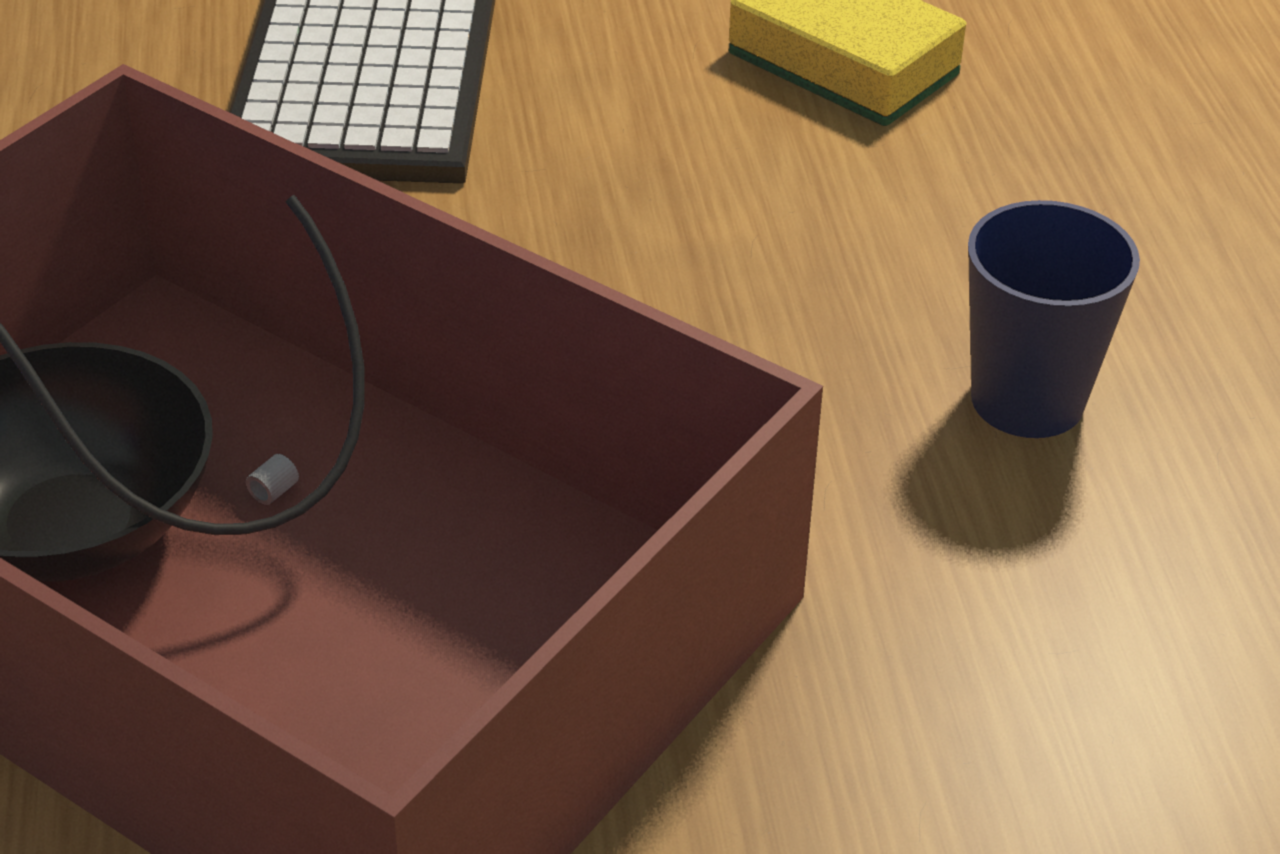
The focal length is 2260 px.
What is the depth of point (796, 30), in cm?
123.0
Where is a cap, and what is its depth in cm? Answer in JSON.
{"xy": [272, 479], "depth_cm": 98.9}
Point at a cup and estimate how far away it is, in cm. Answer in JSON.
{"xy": [1039, 338], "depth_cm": 99.0}
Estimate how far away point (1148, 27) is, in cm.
130.1
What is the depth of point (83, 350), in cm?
100.2
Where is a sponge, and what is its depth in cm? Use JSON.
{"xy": [852, 49], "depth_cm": 121.6}
